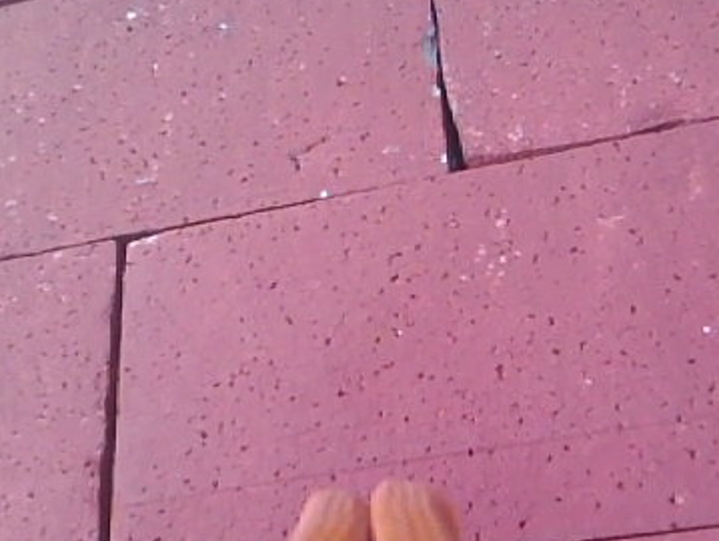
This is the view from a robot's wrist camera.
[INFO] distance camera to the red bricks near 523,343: 28 centimetres
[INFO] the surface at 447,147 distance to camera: 33 centimetres
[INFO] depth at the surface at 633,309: 28 centimetres
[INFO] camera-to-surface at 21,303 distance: 34 centimetres
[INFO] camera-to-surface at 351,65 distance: 35 centimetres
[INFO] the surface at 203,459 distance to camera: 30 centimetres
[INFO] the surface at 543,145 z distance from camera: 31 centimetres
